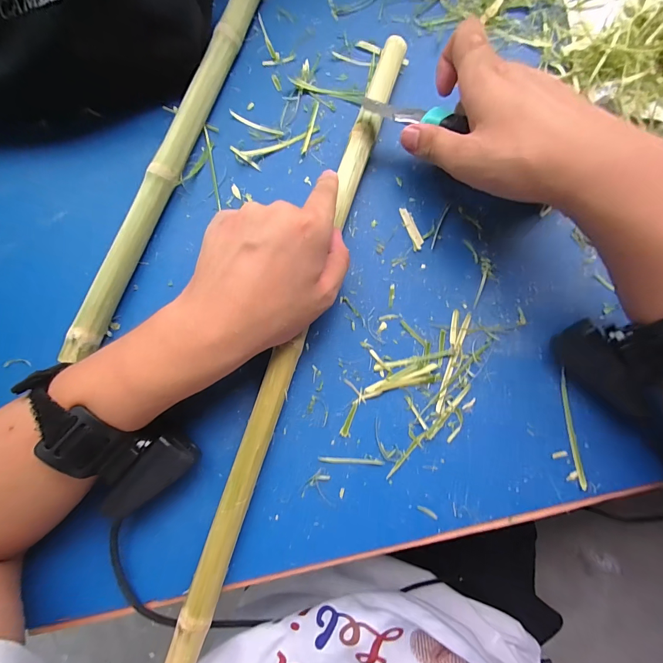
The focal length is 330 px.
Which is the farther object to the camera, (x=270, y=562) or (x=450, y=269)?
(x=450, y=269)

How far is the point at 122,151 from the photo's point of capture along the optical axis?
1.057 ft

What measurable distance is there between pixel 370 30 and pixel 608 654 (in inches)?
58.86

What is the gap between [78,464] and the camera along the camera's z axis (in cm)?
19.1

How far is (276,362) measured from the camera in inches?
9.70

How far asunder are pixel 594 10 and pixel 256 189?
331 millimetres

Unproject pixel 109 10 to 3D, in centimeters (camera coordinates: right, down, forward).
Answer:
(-17.2, -24.6, 26.4)

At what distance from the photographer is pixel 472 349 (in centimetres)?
26.5

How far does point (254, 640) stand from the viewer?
0.246 metres

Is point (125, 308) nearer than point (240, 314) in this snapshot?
No

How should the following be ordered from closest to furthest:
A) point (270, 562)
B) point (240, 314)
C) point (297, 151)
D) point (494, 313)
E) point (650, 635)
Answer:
1. point (240, 314)
2. point (270, 562)
3. point (494, 313)
4. point (297, 151)
5. point (650, 635)

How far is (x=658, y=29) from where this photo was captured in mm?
299

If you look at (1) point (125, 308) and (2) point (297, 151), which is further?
(2) point (297, 151)

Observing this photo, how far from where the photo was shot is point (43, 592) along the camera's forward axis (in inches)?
9.28

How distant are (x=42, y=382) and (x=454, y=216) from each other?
322 millimetres

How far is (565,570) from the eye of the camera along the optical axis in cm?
102.4

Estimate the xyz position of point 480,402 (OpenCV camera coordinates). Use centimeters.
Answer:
(11.3, 5.5, 25.8)

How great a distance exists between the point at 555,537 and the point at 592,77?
125.4 cm

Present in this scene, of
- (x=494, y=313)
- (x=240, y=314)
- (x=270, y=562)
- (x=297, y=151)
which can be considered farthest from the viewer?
(x=297, y=151)

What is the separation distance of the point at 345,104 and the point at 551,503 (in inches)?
14.48

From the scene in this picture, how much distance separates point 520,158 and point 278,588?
1.773 ft

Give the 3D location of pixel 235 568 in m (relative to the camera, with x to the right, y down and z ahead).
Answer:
(-0.070, 0.173, 0.232)

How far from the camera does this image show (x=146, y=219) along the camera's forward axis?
281mm
